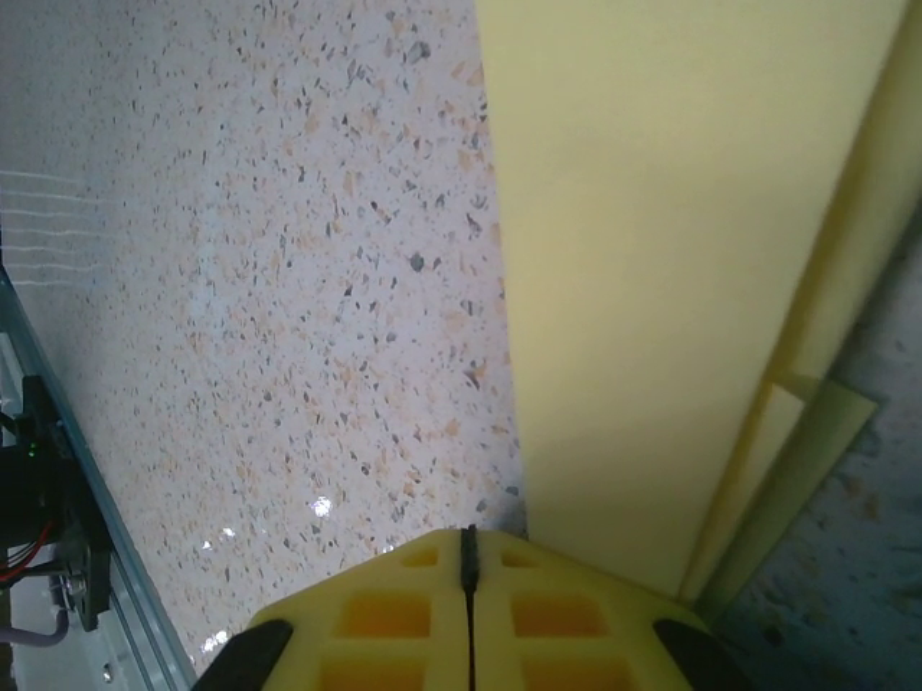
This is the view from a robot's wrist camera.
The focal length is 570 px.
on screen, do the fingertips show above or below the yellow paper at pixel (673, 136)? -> below
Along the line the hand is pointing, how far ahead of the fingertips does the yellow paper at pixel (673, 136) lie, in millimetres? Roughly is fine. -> 6 mm
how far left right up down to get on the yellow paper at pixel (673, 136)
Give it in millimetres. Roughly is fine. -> 25 mm right; 65 mm up
